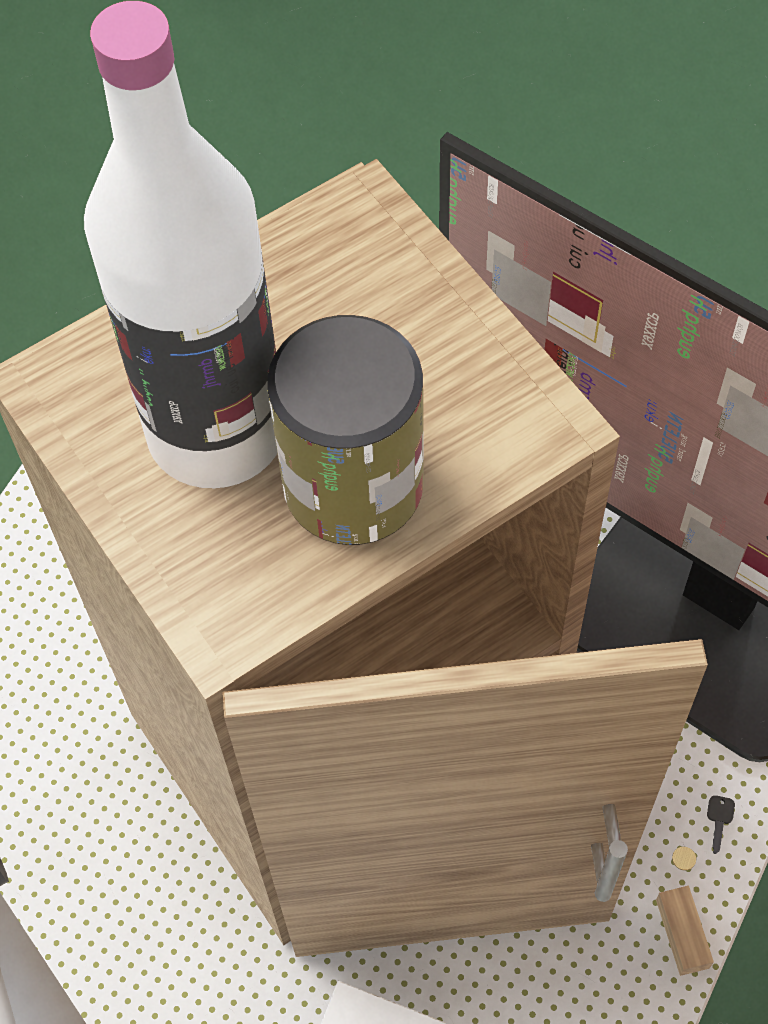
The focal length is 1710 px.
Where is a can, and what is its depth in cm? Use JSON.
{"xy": [348, 427], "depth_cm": 79.1}
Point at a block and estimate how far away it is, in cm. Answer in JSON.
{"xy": [684, 930], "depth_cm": 128.9}
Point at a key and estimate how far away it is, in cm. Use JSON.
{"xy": [720, 817], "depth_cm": 134.7}
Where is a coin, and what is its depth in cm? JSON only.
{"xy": [684, 858], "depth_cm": 133.4}
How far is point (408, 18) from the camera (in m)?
2.578
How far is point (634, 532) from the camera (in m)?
1.458
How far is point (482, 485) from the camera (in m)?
0.901
